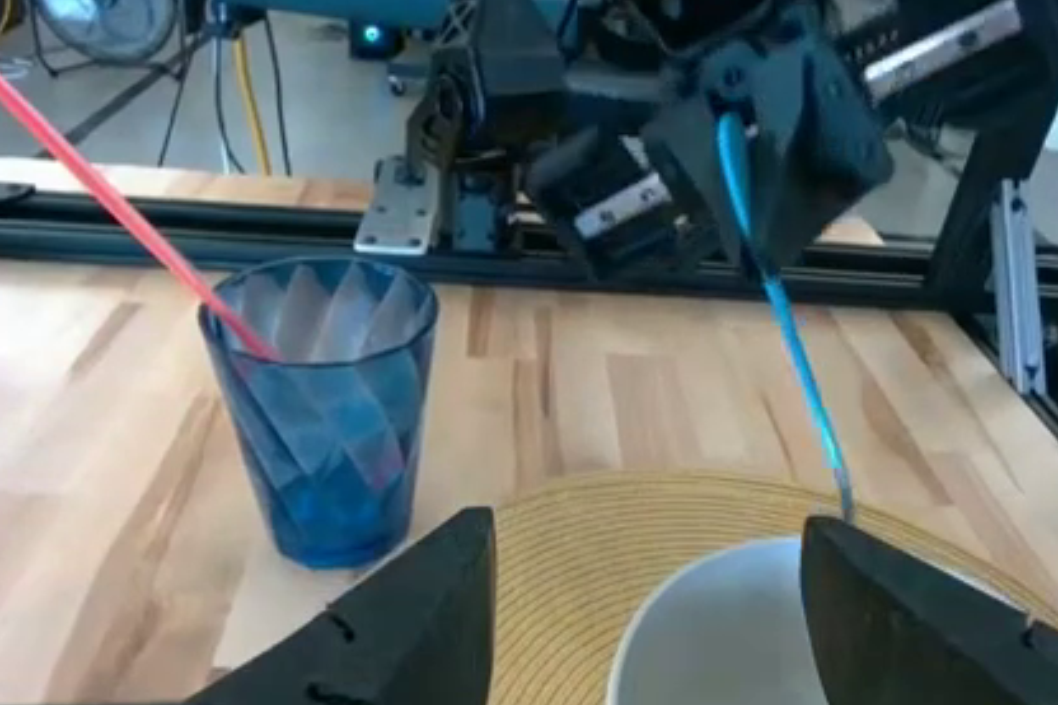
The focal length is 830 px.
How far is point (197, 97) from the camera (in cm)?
336.8
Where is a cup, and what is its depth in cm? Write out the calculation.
Position in the image: (329, 423)
Edge pixels: (237, 437), (429, 378)
Size in the image = sqrt((429 - 237)^2 + (437 - 378)^2) = 201 px
Real size ≈ 7.8 cm
Distance = focal length * real size / size in the image = 830 * 7.8 / 201 = 32.2 cm
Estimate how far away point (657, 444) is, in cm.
45.6
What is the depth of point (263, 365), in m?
0.291
